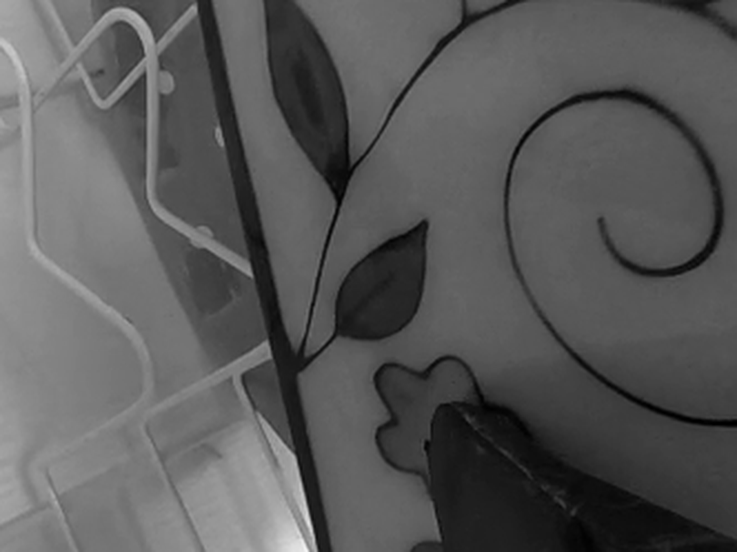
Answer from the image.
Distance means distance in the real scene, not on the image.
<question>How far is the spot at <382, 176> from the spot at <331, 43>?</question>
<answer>Best guess: 2.2 centimeters.</answer>
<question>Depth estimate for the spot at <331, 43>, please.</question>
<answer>13.5 centimeters from the camera.</answer>
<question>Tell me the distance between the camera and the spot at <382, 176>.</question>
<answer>Depth: 13.6 centimeters.</answer>
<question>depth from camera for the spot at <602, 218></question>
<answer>Its depth is about 11.5 centimeters.</answer>
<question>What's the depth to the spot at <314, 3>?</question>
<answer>Roughly 13.4 centimeters from the viewpoint.</answer>
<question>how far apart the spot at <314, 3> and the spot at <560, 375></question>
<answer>My estimate is 6.5 centimeters.</answer>
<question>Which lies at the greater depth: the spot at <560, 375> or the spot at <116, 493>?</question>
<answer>It's the spot at <116, 493>.</answer>
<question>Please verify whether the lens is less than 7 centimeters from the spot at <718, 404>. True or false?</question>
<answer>False.</answer>
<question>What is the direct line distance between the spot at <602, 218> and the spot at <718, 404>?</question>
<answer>About 2.6 centimeters, straight-line.</answer>
